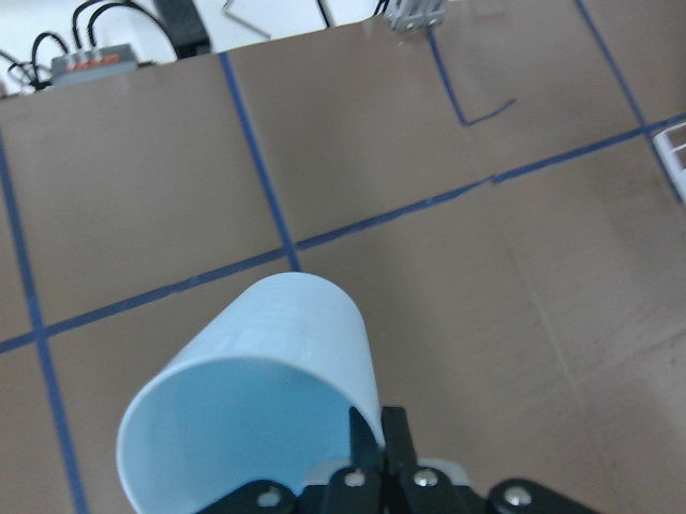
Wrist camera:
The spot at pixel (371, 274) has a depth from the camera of 20.6 in.
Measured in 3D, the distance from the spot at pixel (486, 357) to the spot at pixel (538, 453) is 4.3 in.
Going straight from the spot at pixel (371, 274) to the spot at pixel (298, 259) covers 3.1 in.
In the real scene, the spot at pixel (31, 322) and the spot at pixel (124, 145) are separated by 7.7 in, point to point.
